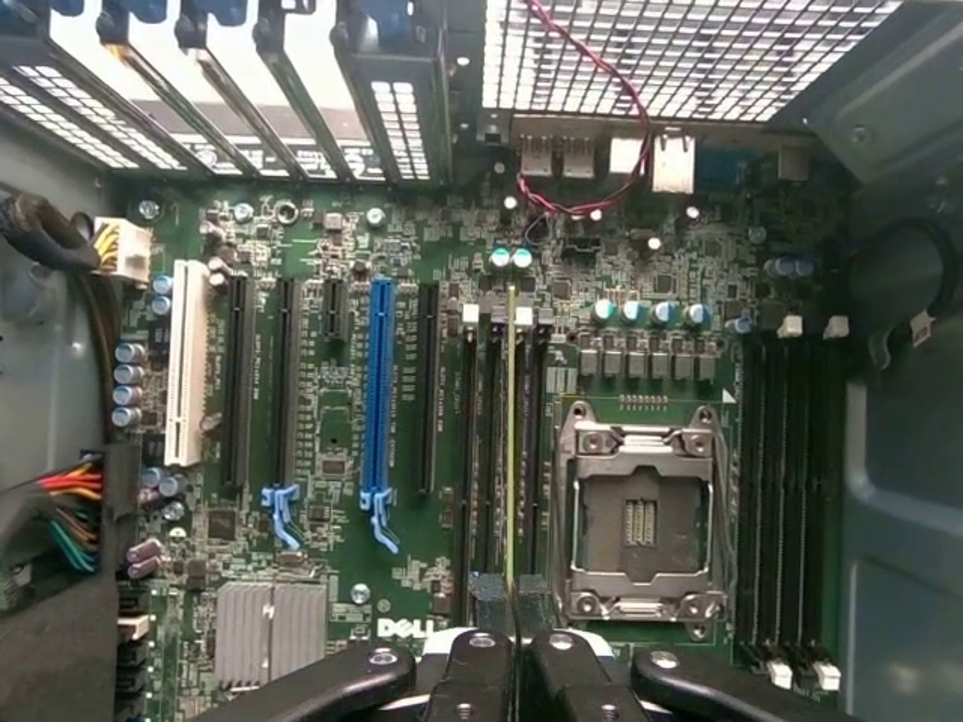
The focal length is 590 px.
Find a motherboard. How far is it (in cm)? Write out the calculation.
Position in the image: (388, 399)
Endpoints: (143, 455), (816, 415)
Size in the image = √((816 − 143)² + (455 − 415)²) = 674 px
Actual size ≈ 29.7 cm
Depth = focal length × actual size / size in the image = 590 × 29.7 / 674 = 26.0 cm
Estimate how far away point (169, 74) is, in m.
0.173
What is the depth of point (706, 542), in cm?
26.0
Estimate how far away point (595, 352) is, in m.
0.257
